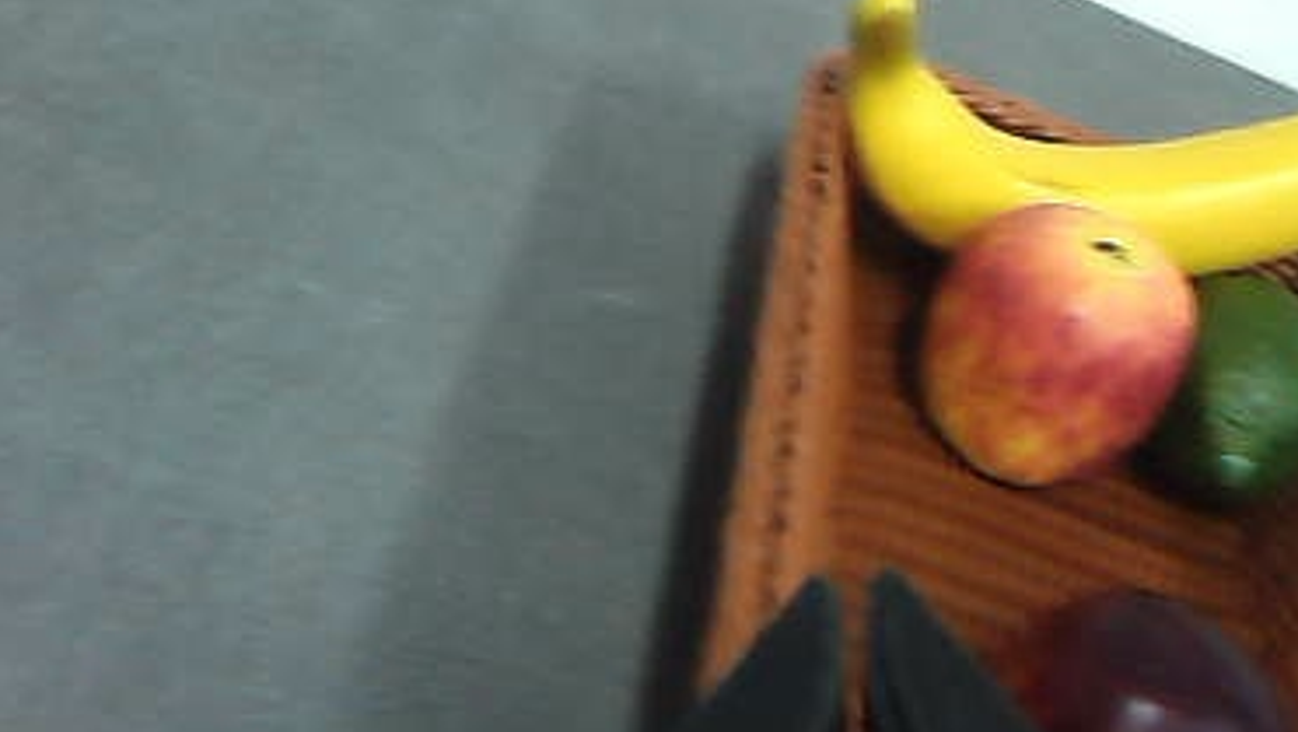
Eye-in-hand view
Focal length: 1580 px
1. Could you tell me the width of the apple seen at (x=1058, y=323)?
7 centimeters.
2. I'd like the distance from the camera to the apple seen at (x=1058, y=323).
40 centimeters.
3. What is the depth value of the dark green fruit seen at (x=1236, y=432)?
43 centimeters.
